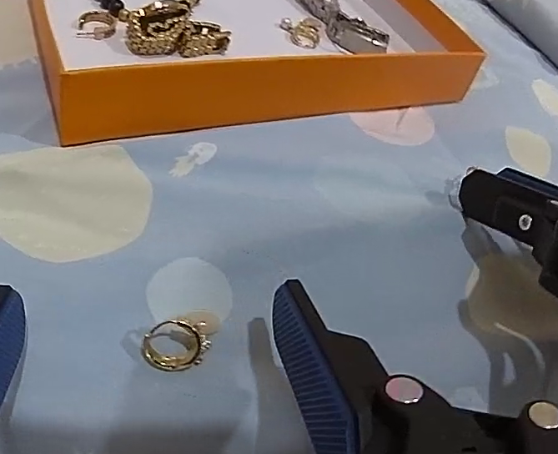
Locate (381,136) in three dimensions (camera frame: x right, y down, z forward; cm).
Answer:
(4.6, -3.8, 22.0)

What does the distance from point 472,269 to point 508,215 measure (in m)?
0.026

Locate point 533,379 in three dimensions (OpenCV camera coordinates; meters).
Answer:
(0.096, 0.057, 0.168)

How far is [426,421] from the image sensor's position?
0.079 meters

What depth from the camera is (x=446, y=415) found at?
0.081 meters

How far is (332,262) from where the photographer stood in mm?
170

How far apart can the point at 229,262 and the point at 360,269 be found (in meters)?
0.045

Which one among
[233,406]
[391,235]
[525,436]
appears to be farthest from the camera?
[391,235]

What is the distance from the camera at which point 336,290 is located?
0.540 feet

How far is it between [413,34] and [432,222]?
0.134 metres

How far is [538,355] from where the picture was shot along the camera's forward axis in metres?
0.175

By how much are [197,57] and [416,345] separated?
0.492ft

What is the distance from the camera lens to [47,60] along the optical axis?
170 millimetres

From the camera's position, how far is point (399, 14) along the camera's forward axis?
282 millimetres

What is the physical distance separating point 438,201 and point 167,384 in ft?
0.428

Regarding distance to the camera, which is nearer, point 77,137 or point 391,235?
point 77,137

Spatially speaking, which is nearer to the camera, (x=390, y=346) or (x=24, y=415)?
(x=24, y=415)

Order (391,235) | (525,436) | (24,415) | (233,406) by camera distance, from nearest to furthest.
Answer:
(525,436)
(24,415)
(233,406)
(391,235)

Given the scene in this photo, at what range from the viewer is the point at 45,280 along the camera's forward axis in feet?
0.441

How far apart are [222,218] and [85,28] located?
0.116 m

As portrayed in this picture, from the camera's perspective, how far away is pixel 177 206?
164 millimetres

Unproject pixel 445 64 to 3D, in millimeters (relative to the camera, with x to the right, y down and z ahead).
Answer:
(83, -73, 228)
